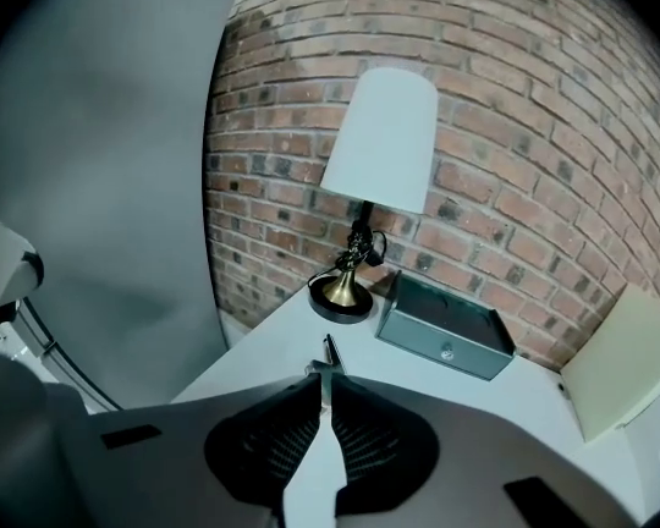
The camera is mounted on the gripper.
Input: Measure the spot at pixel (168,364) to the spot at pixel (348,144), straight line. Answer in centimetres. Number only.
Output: 81.0
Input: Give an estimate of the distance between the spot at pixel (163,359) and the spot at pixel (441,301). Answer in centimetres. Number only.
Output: 82.4
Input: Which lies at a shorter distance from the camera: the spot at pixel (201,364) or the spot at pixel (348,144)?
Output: spot at pixel (348,144)
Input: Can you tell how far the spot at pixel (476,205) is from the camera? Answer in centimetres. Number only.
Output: 29.1
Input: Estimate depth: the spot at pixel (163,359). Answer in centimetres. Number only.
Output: 43.7
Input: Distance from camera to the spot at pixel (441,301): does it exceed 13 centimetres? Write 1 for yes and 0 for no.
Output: 1
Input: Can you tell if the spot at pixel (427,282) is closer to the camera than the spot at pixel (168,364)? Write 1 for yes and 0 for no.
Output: 1
